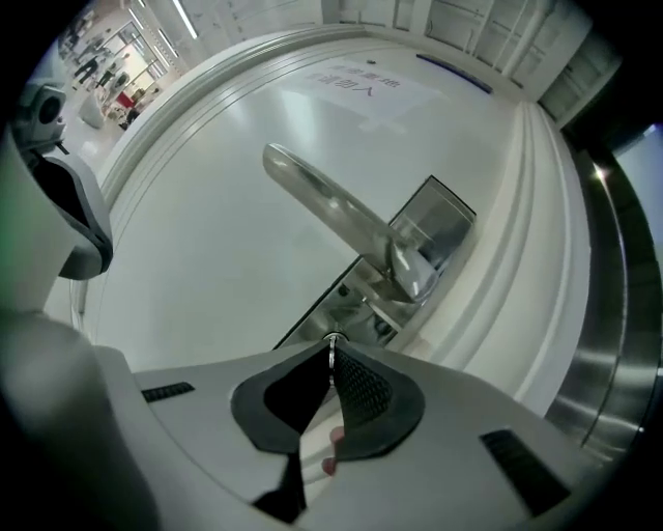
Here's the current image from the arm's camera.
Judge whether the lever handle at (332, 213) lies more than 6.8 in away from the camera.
No.
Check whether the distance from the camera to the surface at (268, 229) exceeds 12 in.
No.
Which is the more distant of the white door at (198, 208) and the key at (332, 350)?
I'd go with the white door.
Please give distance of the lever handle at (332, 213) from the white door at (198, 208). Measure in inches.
Straight line: 8.0 in.
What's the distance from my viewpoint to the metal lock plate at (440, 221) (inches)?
5.2 in, roughly.
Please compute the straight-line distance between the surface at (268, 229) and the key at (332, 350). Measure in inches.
Close to 4.9 in.
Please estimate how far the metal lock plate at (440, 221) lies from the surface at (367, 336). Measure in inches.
About 4.9 in apart.
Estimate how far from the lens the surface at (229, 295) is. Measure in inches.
Depth: 5.5 in.
